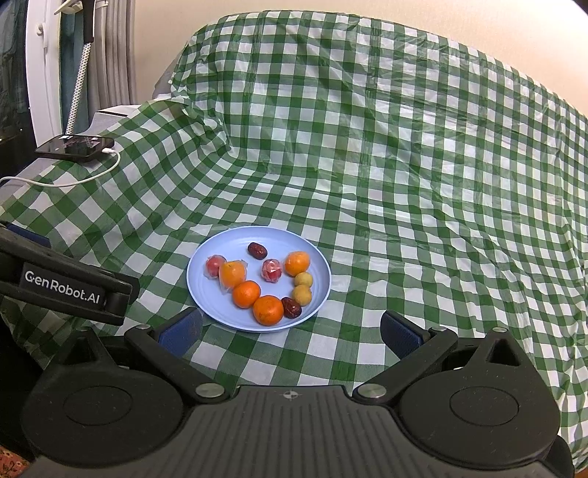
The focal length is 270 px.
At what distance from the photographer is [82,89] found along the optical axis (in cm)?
58.2

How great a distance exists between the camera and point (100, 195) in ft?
1.103

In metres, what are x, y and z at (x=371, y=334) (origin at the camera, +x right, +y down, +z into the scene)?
(0.103, 0.115, 0.333)

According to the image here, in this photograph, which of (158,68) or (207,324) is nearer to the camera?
(207,324)

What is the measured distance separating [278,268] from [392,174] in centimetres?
40.0

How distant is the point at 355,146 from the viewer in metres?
0.617

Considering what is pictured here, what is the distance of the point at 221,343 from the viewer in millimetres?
308

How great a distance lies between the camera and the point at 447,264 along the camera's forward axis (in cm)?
45.8

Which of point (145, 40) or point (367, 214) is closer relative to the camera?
point (367, 214)

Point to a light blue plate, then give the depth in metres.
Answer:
(228, 242), 0.431 metres

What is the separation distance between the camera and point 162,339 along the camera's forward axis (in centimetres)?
8.9

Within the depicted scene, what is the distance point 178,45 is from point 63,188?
0.792 m

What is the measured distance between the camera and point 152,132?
0.462 meters

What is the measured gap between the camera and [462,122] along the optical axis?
0.551 meters

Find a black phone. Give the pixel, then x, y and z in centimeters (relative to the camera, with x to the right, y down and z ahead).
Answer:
(75, 146), at (-35.7, -16.3, 32.5)

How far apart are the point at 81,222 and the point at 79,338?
0.319m

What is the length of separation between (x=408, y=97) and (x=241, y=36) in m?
0.457

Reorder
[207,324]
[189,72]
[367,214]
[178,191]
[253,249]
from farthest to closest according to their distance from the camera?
[189,72]
[367,214]
[178,191]
[253,249]
[207,324]

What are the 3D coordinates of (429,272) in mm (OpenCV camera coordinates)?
(239, 47, 437)
